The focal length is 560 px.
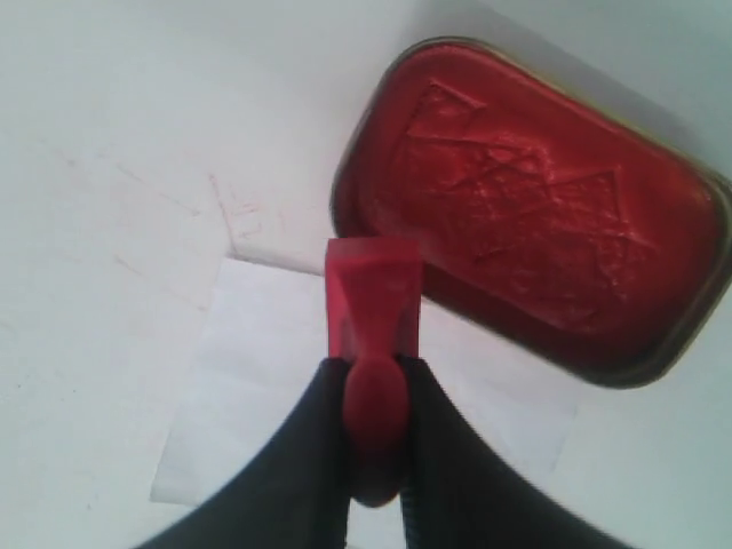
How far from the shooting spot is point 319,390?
100 mm

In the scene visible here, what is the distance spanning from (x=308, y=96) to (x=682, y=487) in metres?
0.213

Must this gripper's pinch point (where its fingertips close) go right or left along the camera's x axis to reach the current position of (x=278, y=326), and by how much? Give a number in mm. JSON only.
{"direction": "left", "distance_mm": 34}

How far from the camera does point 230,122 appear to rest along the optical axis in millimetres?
202

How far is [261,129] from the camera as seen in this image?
0.203 meters

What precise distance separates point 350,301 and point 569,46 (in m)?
0.142

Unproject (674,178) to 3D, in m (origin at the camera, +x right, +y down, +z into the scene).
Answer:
(0.107, -0.024, 0.196)

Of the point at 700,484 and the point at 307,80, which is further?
the point at 700,484

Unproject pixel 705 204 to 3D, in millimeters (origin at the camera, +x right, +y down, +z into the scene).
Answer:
(119, -16, 198)

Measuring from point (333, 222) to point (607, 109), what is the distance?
0.104 meters

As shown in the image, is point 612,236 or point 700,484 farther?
point 700,484

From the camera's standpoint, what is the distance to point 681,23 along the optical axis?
7.87 inches

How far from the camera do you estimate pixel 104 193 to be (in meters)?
0.206

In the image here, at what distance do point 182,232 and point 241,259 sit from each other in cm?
2.4

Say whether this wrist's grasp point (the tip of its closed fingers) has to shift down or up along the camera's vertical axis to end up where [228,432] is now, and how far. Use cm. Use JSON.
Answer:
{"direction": "down", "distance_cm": 4.0}

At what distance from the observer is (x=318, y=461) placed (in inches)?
3.05

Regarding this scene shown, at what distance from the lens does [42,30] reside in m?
0.197

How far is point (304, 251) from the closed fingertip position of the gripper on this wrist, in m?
0.099

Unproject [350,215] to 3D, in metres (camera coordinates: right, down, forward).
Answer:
(-0.005, -0.012, 0.195)

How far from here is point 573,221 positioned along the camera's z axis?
0.200 metres

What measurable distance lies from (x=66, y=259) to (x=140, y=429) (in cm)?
7.1

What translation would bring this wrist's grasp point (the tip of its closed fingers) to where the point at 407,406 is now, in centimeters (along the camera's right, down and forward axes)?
(0.6, -0.6, -2.6)

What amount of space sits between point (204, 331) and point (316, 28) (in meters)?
0.119

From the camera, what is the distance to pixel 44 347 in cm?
21.5
